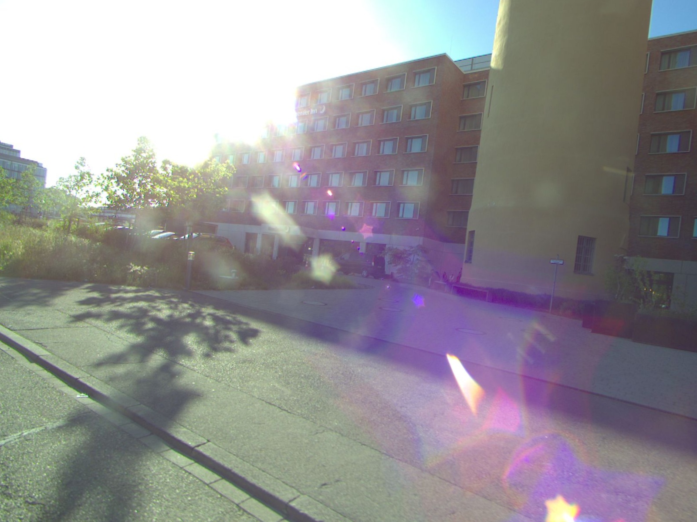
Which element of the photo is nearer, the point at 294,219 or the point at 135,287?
the point at 135,287

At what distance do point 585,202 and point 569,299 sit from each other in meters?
4.94

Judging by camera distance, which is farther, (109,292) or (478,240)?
(478,240)

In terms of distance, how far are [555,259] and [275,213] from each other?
125ft

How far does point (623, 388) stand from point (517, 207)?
668 inches

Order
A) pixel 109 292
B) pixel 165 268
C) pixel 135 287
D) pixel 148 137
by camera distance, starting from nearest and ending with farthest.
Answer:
1. pixel 109 292
2. pixel 135 287
3. pixel 165 268
4. pixel 148 137

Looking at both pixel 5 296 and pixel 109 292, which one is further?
pixel 109 292

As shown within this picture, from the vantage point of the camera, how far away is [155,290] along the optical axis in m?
11.6

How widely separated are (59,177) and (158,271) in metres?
21.4

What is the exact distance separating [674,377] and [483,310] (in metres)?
8.74

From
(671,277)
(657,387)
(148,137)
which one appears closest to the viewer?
(657,387)

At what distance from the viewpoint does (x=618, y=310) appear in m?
12.3

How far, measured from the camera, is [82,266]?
40.6 feet

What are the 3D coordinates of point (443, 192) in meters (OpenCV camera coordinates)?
(9.04, -6.26, 40.55)

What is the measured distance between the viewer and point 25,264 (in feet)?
38.4

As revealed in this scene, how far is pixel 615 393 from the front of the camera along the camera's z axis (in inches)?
250

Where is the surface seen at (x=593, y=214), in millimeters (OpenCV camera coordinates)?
(12412, -2291, 21167)

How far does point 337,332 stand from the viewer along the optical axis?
8856 millimetres

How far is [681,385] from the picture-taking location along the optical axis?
7.03 meters

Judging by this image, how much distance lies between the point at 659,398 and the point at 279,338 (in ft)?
20.2

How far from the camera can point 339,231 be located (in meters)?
45.3

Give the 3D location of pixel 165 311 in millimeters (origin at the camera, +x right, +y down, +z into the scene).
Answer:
(-3599, 974, 8697)

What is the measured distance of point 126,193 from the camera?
74.7 ft
